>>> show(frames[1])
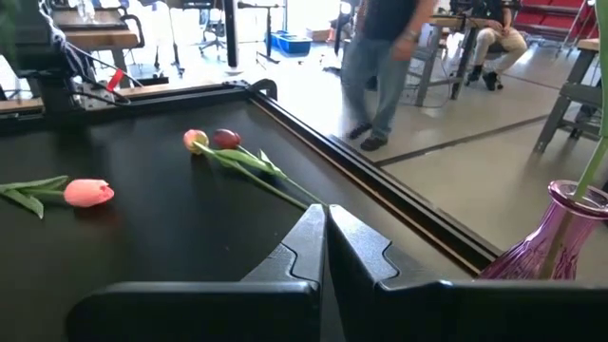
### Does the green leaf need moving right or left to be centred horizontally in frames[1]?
Right

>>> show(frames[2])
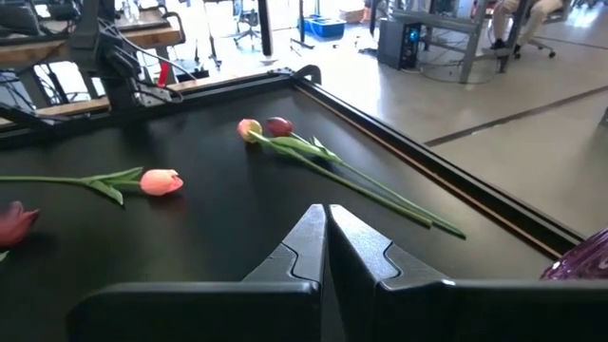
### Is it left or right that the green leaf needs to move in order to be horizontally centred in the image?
Right

